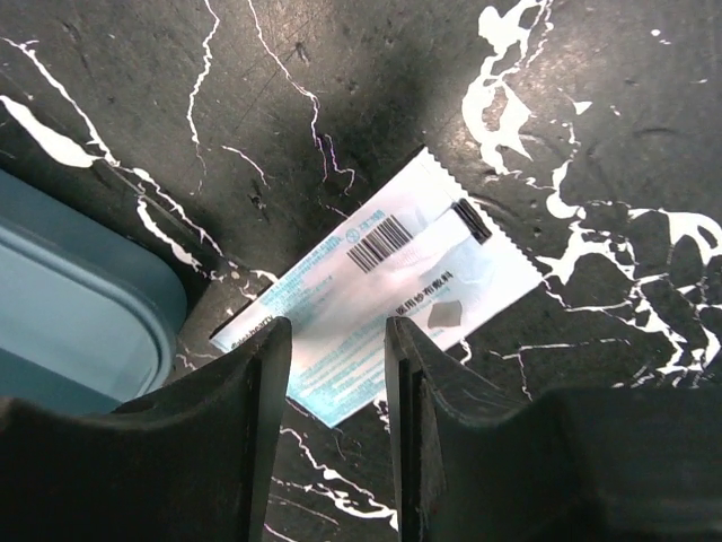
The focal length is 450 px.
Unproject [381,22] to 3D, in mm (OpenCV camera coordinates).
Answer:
(5, -63, 109)

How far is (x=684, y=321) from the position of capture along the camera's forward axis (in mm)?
152

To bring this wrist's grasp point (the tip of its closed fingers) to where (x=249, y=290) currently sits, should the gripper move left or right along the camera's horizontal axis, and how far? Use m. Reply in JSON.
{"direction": "left", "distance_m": 0.030}

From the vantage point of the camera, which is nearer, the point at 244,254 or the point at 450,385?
the point at 450,385

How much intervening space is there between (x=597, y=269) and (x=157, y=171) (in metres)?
0.140

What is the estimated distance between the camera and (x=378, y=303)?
15.1 centimetres

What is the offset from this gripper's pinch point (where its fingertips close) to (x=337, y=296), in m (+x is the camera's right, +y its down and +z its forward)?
(0.000, -0.010, 0.001)

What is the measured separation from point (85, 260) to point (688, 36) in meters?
0.165

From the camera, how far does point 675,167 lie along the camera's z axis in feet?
0.411

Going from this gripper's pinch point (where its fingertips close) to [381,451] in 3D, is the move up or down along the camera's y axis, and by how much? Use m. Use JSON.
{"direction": "down", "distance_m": 0.059}

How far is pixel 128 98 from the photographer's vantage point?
11.9 centimetres

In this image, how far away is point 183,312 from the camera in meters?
0.147

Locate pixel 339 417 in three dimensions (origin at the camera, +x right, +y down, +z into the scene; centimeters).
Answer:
(-0.9, 5.8, 18.0)

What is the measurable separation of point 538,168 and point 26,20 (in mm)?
140

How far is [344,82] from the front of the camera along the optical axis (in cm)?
11.6

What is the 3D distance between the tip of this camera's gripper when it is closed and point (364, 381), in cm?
3.3

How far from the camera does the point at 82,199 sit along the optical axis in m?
0.135

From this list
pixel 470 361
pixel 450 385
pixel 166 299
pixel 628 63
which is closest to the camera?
pixel 450 385

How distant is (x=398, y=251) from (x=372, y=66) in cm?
5.4

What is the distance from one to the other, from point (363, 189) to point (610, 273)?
0.279 ft

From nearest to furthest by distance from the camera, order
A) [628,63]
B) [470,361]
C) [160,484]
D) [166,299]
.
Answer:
[160,484]
[628,63]
[166,299]
[470,361]

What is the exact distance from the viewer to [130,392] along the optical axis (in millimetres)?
176

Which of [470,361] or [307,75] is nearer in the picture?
[307,75]

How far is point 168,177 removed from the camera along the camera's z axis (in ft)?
0.428

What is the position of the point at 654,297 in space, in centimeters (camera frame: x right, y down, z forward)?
(9.9, 0.7, 14.8)

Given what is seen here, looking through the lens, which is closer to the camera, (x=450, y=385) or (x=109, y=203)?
(x=450, y=385)

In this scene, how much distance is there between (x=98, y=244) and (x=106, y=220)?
1.4cm
